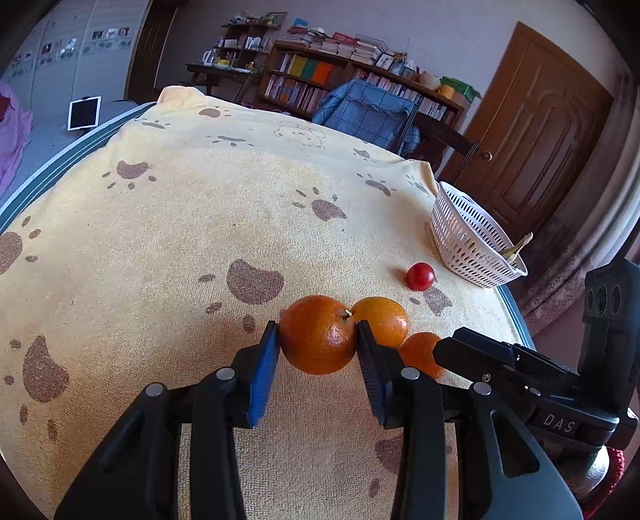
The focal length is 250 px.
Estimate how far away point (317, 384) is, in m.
0.14
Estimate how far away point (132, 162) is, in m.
0.21
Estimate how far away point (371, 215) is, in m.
0.31
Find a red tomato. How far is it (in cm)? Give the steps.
Position in the image: (421, 277)
Edges: (420, 262), (420, 291)
Apparent span = 291 - 262 = 29 px
Physical span: about 2.9 cm
Depth = focal length * physical span / apparent span = 250 * 2.9 / 29 = 25.0 cm
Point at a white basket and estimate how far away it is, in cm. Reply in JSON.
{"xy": [470, 239], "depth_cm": 24.5}
